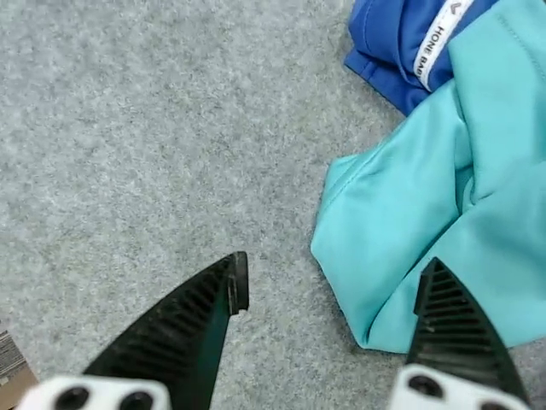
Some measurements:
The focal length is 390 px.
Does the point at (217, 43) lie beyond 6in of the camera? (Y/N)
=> Y.
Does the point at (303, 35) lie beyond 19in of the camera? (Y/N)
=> N.
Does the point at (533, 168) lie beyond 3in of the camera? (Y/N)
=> Y.
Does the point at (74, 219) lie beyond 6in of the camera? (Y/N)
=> Y.
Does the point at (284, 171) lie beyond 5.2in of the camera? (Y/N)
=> Y.
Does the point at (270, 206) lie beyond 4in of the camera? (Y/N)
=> Y.
